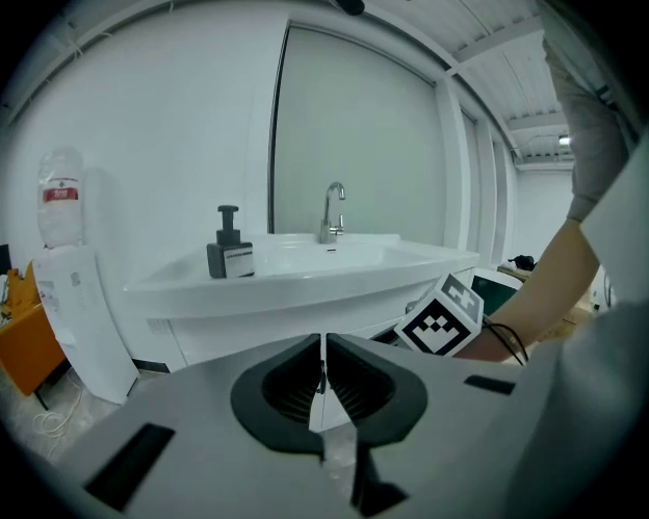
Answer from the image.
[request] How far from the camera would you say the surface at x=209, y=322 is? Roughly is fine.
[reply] 8 inches.
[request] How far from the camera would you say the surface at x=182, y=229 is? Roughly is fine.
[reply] 21 inches.
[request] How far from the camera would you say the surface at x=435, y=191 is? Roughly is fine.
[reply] 47 inches.
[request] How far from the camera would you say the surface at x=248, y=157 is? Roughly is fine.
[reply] 22 inches.
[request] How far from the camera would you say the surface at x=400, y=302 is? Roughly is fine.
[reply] 14 inches.
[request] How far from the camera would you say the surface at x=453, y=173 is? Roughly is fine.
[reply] 45 inches.
